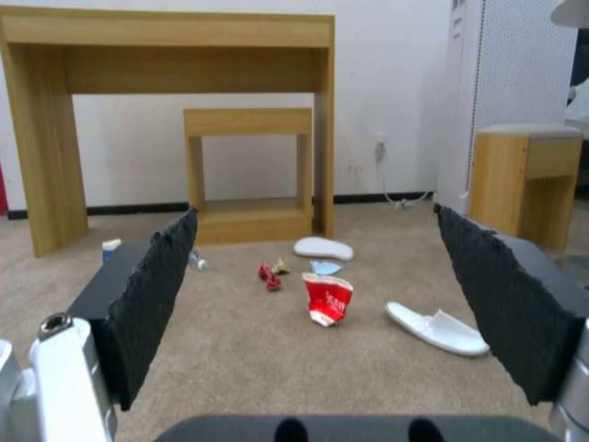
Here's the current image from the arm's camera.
**Question:** Say the depth of pixel (x=547, y=194).
Options: 1.37 meters | 2.26 meters | 0.83 meters | 0.50 meters
**Answer:** 1.37 meters

**Question:** In this picture, how far from the camera is pixel (x=281, y=152)?
Options: 2.03 meters | 1.09 meters | 3.78 meters | 0.59 meters
**Answer:** 2.03 meters

**Question:** Estimate the camera's range to pixel (x=237, y=166).
Options: 2.01 meters | 0.94 meters | 1.38 meters | 0.64 meters
**Answer:** 2.01 meters

**Question:** Of pixel (x=535, y=82) and pixel (x=401, y=83), which lies nearer to the camera?
Options: pixel (x=401, y=83) | pixel (x=535, y=82)
**Answer:** pixel (x=535, y=82)

